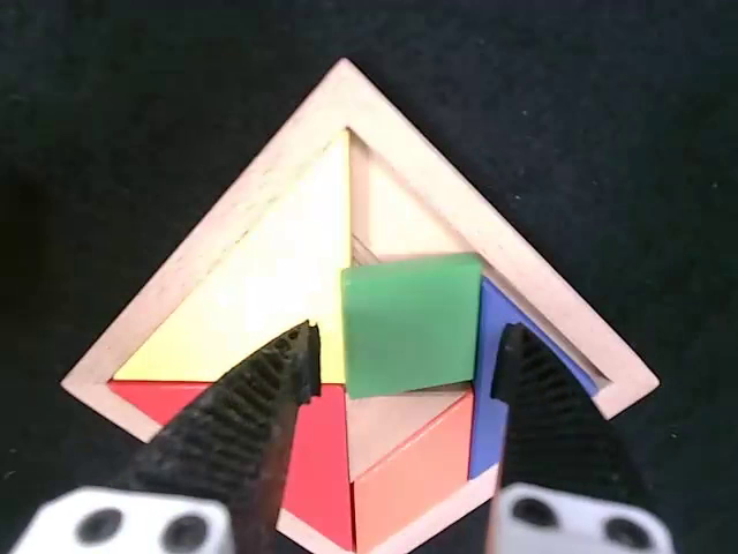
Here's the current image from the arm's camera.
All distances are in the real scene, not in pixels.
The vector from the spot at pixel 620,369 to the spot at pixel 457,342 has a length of 5.2 cm.
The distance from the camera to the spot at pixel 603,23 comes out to 12.1 cm.
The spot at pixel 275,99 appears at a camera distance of 12.6 cm.
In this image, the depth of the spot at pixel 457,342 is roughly 13.7 cm.
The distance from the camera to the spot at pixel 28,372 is 15.9 cm.
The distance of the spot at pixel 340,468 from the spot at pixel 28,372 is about 9.9 cm.
